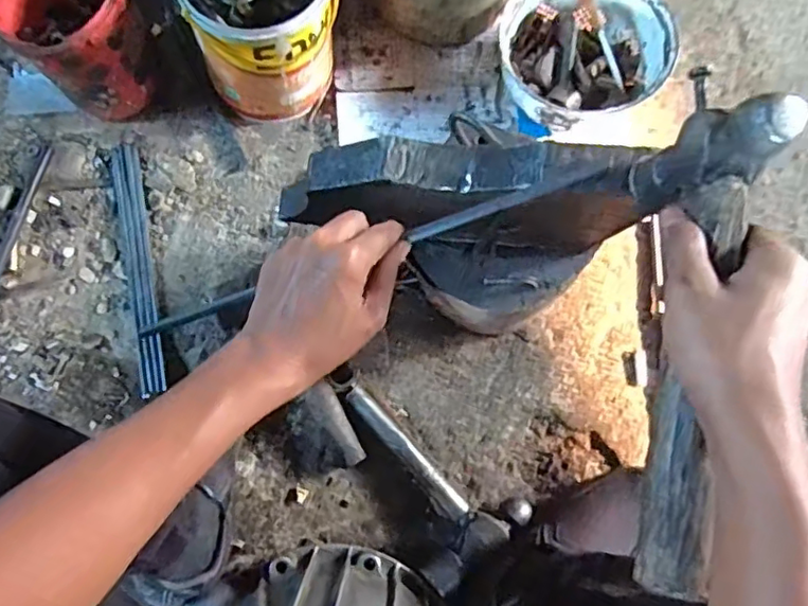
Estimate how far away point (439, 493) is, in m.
0.69
